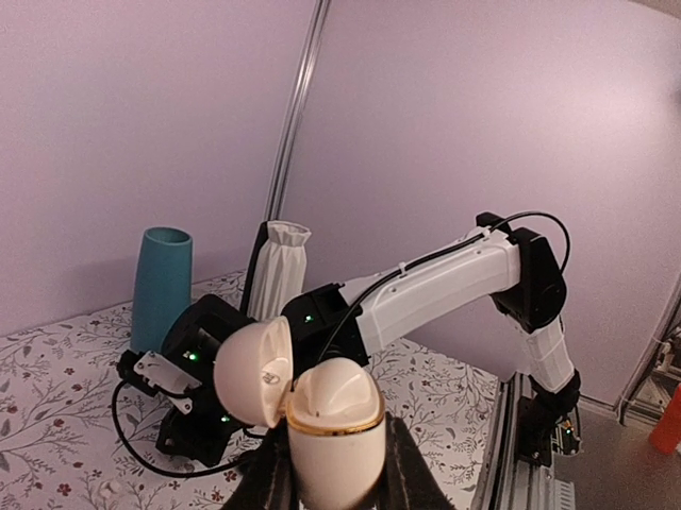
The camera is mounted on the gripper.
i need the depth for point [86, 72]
around 43.3 cm

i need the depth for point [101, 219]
around 55.5 cm

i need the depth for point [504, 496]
around 38.9 cm

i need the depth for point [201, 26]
around 58.5 cm

